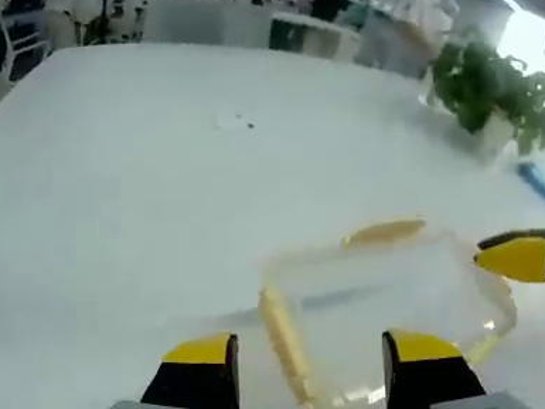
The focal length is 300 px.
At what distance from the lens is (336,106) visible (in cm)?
60.3

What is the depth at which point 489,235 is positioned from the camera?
343mm

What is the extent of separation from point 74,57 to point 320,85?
0.706 metres

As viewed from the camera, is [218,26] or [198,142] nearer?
[198,142]

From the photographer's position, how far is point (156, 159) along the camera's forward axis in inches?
13.45

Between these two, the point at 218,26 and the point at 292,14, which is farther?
the point at 292,14

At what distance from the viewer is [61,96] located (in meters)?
0.436

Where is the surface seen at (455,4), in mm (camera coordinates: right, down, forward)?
(935, -1074, 1116)

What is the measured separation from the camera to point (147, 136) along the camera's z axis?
375mm

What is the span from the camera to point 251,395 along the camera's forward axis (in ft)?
0.541

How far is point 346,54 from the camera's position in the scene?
255.7cm

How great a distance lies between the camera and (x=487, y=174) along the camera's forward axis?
516 millimetres

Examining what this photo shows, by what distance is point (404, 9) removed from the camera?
1150 millimetres

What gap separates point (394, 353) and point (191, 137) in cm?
36.8

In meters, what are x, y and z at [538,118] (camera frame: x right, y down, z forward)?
(0.647, -0.213, 0.500)

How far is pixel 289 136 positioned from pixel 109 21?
3694 millimetres

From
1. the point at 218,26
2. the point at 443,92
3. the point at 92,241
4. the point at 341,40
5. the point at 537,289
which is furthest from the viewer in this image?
the point at 341,40

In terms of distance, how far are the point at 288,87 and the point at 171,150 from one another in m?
0.380

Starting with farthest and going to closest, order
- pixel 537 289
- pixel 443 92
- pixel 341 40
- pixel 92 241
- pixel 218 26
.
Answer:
pixel 341 40 → pixel 218 26 → pixel 443 92 → pixel 537 289 → pixel 92 241

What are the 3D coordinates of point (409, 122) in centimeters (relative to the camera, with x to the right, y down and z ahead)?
(32.4, -19.7, 64.4)

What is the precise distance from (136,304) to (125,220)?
0.092 metres

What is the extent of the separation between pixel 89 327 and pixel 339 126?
48.1 cm

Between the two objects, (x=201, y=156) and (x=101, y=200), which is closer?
(x=101, y=200)
